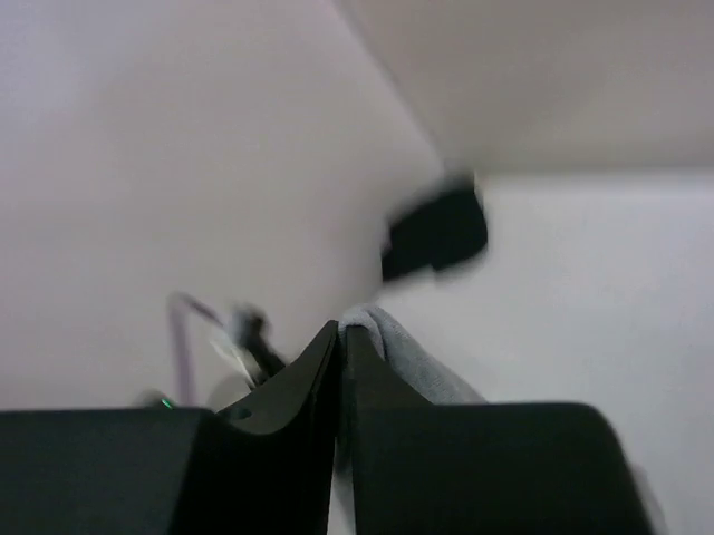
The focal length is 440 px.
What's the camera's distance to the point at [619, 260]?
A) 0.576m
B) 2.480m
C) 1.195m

A) 0.576m

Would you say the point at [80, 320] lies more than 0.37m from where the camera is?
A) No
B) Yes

B) Yes

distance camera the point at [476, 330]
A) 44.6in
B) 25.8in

B) 25.8in

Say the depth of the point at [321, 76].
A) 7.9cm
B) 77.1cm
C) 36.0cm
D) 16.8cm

B) 77.1cm

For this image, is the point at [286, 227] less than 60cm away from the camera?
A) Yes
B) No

B) No

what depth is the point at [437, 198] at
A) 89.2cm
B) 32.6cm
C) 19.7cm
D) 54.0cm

A) 89.2cm

